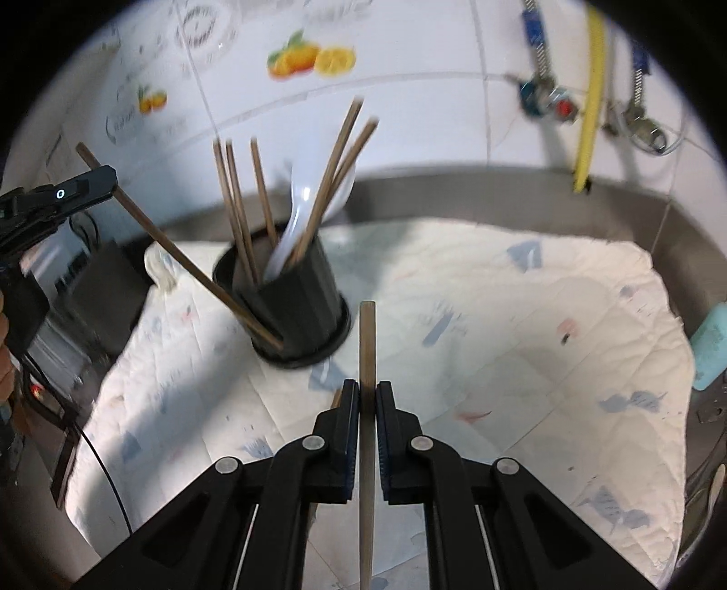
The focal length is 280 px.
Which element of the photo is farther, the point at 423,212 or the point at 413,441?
the point at 423,212

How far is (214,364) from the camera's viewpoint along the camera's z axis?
0.954 ft

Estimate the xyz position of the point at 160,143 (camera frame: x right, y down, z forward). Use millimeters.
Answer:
(-307, -237, 295)

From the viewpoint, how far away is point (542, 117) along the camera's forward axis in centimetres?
21.8

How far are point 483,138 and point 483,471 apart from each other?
0.320 m

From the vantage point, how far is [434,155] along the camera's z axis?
0.289m

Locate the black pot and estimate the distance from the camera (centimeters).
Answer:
(295,300), 21.9 centimeters

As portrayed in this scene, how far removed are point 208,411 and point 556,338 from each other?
368mm

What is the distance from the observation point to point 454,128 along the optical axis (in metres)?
0.261

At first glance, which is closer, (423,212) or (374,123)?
(374,123)

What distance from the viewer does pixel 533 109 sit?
21.0 cm

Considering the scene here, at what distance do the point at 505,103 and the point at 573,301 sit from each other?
231mm

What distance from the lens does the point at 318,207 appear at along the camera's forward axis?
8.26 inches

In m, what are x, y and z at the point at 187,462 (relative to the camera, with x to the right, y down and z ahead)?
(-0.181, 0.167, 0.205)

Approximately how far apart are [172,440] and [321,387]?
189mm

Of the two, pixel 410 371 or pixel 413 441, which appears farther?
pixel 410 371

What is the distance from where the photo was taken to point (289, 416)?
232 millimetres

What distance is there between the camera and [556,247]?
10.77 inches

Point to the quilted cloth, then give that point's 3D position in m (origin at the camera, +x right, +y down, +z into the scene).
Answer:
(523, 318), at (0.164, 0.022, 0.252)
